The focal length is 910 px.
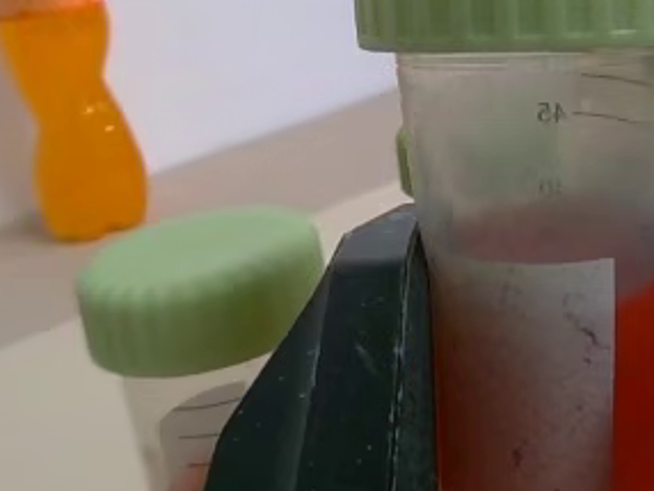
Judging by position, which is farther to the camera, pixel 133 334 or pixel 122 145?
pixel 122 145

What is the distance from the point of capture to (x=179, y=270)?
12.9cm

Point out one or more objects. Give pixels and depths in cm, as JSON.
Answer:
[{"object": "red tube", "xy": [533, 357], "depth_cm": 7.8}]

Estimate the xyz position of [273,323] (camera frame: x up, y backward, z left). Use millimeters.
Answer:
(-10, -128, 7)

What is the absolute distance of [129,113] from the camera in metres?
0.652

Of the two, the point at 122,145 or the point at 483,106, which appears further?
the point at 122,145

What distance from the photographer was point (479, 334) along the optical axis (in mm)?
80

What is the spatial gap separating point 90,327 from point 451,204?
73 mm

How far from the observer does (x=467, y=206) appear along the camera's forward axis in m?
0.077

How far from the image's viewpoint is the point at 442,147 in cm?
7.7

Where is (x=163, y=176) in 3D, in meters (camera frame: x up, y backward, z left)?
(0.050, -0.655, 0.113)

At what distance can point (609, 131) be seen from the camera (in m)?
0.072

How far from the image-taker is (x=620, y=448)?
0.267ft

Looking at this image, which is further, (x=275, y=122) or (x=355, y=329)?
(x=275, y=122)

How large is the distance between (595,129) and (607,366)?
0.069 ft

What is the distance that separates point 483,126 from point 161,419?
7.7 centimetres

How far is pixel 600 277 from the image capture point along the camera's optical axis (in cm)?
7.5
